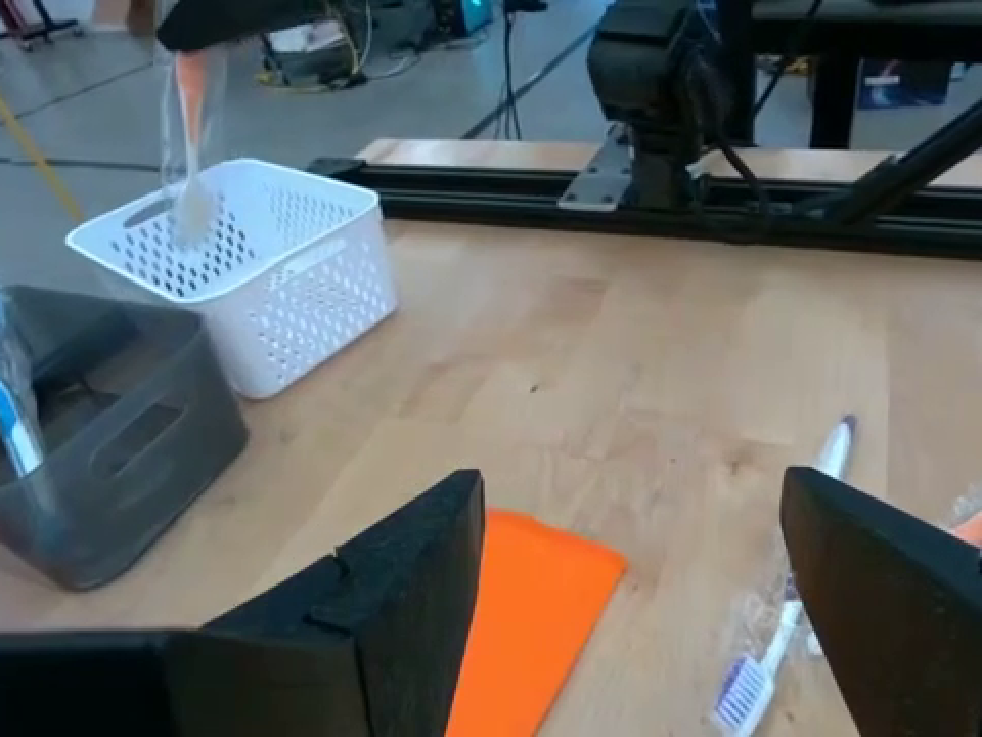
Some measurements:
[request] Suppose a toy car drives from the brush at [191, 105] straight to the photo's left side. Does it have to cross the middle of the photo?
[reply] no
[request] Between the brush at [191, 105] and the image centre, which has the smaller pixel x-coordinate, the centre or the object?
[reply] the object
